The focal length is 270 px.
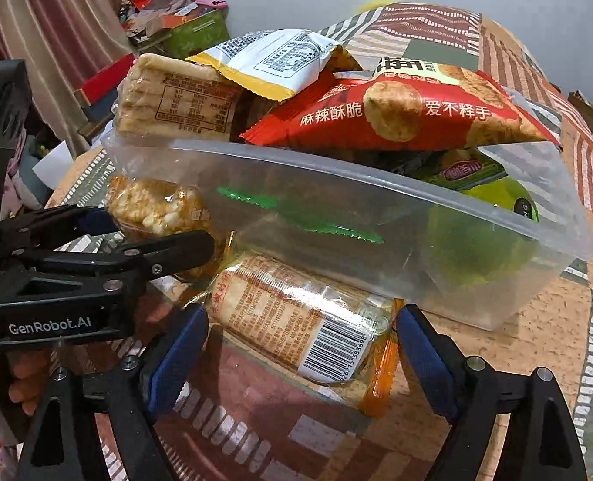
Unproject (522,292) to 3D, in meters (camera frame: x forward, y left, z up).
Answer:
(0.074, -0.086, -0.020)

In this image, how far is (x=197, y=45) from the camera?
117.3 centimetres

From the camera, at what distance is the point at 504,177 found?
0.255 ft

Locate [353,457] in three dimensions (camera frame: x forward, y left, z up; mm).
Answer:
(81, -23, -89)

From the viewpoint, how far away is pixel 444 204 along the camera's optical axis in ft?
0.215

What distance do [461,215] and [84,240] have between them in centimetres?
28.1

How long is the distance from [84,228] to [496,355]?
0.827ft

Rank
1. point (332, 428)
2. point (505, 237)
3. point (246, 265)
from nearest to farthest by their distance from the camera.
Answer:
point (505, 237) < point (332, 428) < point (246, 265)

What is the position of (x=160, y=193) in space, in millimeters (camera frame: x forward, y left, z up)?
(131, 73, 25)

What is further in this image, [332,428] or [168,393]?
[332,428]

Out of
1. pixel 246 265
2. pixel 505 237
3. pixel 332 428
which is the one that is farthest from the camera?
pixel 246 265

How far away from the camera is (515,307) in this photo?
83 millimetres

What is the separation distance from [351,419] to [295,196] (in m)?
0.093

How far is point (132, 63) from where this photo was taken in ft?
2.556

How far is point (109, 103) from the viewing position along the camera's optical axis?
79.8 centimetres

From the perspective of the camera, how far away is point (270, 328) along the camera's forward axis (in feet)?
0.337

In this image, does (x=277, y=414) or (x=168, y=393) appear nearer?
(x=168, y=393)

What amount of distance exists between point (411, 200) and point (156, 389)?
91 millimetres

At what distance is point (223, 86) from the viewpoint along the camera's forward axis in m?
0.110

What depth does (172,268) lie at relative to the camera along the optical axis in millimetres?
115

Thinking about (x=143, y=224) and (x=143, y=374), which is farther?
(x=143, y=224)

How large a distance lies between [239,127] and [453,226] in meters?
0.105

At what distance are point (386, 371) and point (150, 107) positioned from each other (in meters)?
0.153
